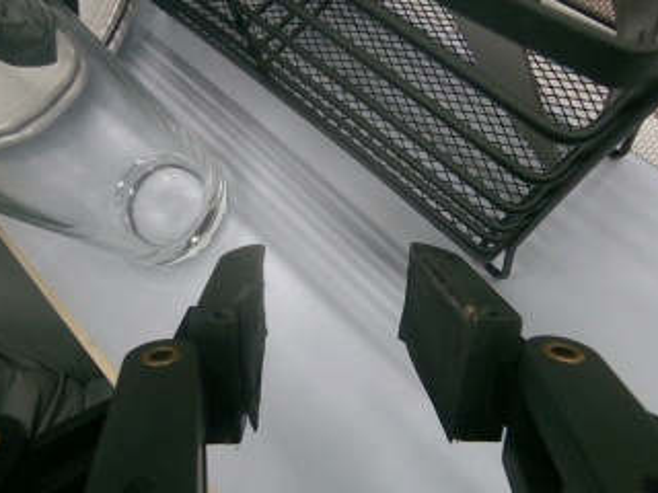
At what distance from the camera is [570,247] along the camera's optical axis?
167mm

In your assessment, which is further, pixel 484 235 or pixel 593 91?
pixel 593 91

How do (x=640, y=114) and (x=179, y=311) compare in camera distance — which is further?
(x=179, y=311)

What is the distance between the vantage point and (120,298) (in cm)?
19.3

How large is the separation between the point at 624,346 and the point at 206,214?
0.526 ft

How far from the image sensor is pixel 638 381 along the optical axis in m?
0.154

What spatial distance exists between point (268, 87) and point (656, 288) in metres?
0.155

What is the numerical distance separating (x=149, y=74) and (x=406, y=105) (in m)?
0.129

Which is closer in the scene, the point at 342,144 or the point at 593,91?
the point at 342,144

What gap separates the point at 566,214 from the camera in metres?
0.170

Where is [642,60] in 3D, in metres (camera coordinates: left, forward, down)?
(-0.033, 0.049, -0.019)

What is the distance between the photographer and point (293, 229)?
0.187 metres

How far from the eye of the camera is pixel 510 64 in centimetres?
12.1

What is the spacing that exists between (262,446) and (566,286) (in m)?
0.126

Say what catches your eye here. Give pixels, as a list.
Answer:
- glass [169,206]

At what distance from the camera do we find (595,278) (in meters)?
0.163

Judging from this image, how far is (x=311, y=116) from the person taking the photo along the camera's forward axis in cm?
16.2

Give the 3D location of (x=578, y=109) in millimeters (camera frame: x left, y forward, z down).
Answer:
(-95, 178, -52)
